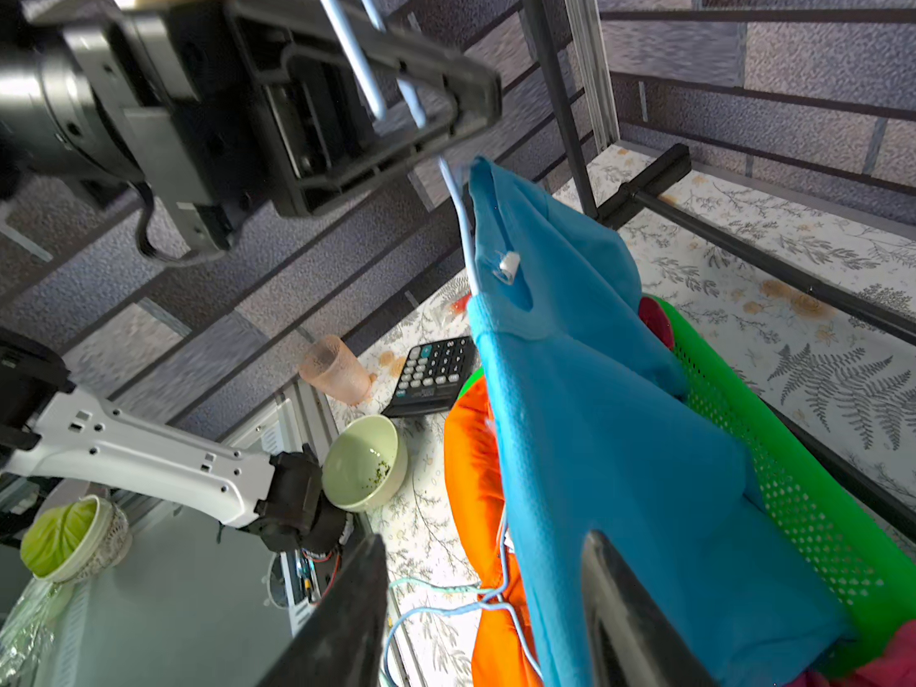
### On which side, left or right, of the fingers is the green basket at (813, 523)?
Hmm, right.

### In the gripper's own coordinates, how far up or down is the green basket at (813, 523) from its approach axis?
Go 18.4 centimetres down.

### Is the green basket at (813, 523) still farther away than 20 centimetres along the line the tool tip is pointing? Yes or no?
No

